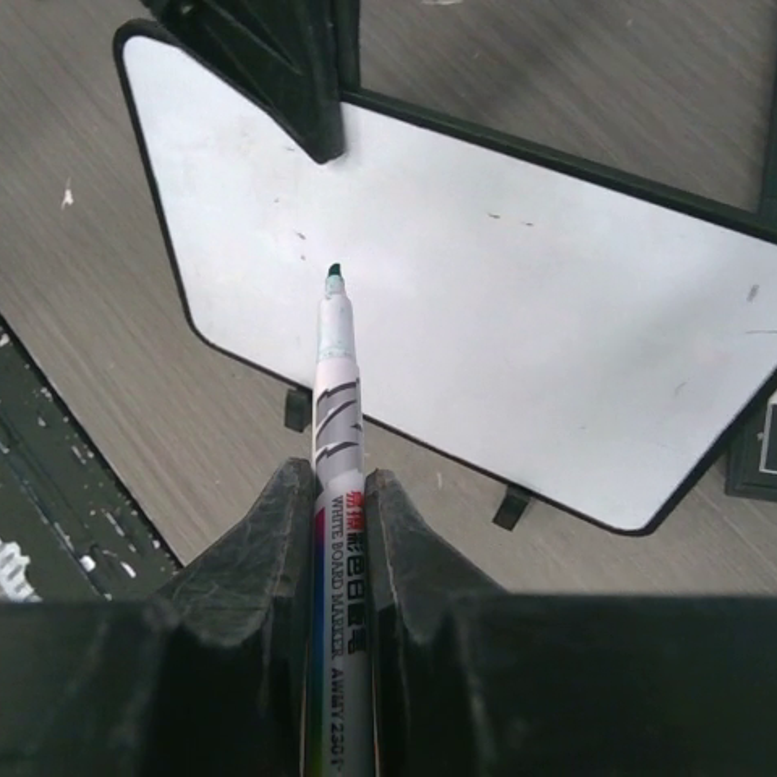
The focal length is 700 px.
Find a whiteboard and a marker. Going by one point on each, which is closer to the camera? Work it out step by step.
Whiteboard: at (580, 322), depth ≈ 28.4 cm
Marker: at (347, 659), depth ≈ 10.1 cm
Depths: 10.1 < 28.4
Answer: marker
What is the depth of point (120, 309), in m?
0.497
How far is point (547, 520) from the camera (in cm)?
41.4
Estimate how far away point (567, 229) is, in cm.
25.3
